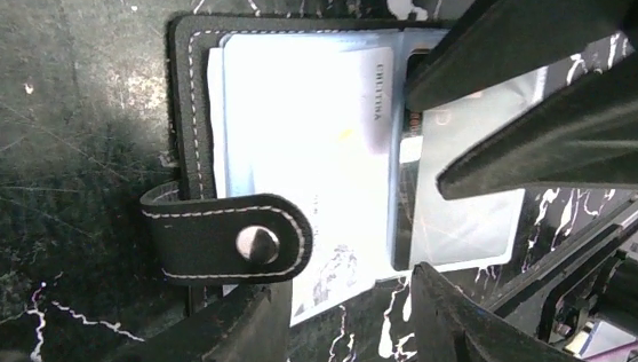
Looking through the camera, the snap strap at <224, 237> is about 0.11 meters away.
From the lens, the pale light blue card at <304, 139> is about 0.15 meters away.
Going straight from the surface at <511, 284> to the snap strap at <224, 237> covers 0.25 meters.
The distance separating the pale light blue card at <304, 139> and the surface at <268, 199> is roughly 0.04 meters.
Straight-line distance, the surface at <429, 172> to the surface at <528, 80>: 0.06 meters.
The distance from the camera to the surface at <289, 345> is 0.19 meters.
The range from the camera to the surface at <528, 80> is 0.19 meters.
The distance between the lens and the surface at <595, 204> is 0.36 meters.
